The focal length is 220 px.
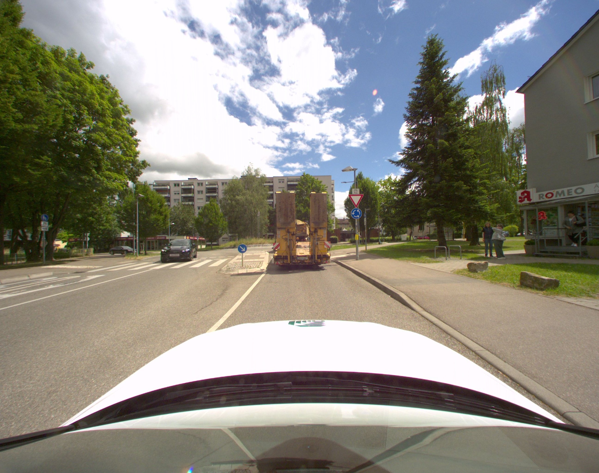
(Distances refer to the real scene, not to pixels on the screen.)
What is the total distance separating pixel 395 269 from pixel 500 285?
3.36 meters

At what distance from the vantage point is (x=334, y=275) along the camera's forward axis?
28.8 feet

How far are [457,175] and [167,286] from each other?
17.9 m

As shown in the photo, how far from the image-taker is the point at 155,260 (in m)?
17.1

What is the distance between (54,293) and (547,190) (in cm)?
2217

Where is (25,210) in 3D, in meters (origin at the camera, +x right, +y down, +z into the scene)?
(-21.82, -1.92, 17.61)

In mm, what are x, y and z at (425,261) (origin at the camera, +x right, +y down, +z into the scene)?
(5784, 1247, 10614)

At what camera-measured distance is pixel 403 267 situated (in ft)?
30.3

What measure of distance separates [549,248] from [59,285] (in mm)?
20914

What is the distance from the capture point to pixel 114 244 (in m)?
56.2

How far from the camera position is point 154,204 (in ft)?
73.0

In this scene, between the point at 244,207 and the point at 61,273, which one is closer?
the point at 61,273

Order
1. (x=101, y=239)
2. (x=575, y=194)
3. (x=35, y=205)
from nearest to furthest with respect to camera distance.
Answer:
(x=575, y=194)
(x=35, y=205)
(x=101, y=239)

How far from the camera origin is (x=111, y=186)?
14.5 meters

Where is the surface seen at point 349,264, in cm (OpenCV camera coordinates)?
(215, 137, 1056)

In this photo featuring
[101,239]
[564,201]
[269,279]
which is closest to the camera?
[269,279]

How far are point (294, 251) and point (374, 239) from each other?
5389 cm

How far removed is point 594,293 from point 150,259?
23.5 meters

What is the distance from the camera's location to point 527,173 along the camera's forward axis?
13343 millimetres

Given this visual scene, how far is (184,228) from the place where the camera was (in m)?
67.9

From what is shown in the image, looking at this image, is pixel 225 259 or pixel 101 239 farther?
pixel 101 239

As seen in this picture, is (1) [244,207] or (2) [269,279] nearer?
(2) [269,279]

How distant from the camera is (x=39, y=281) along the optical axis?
28.9 ft
